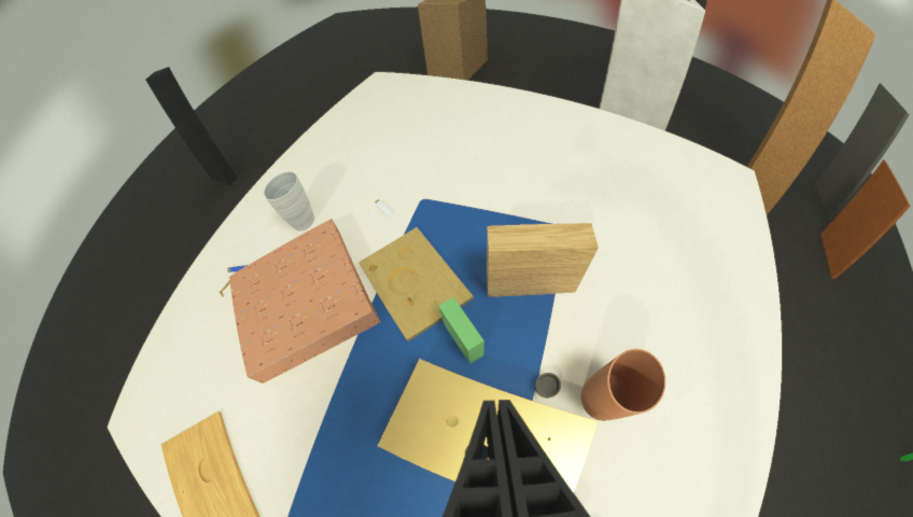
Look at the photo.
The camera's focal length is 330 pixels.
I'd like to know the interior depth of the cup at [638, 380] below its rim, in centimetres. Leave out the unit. 9.7
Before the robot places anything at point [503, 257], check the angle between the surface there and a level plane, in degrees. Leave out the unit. 90
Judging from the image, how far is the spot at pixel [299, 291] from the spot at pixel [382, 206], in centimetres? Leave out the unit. 20.0
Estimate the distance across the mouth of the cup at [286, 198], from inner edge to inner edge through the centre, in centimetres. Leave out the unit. 6.1
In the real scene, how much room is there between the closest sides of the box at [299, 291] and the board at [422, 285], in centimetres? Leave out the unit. 0.8
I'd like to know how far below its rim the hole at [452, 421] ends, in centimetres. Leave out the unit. 0.8
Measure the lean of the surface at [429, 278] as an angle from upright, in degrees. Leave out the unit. 90
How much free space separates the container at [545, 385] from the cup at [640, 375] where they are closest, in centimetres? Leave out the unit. 2.9
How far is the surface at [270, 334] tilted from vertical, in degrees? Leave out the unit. 90
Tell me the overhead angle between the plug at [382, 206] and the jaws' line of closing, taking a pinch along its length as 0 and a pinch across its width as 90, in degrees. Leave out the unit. 49
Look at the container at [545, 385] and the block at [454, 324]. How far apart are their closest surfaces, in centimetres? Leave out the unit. 7.3
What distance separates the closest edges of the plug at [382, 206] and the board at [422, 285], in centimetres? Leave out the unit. 5.3
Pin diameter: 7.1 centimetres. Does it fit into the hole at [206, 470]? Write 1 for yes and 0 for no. 0
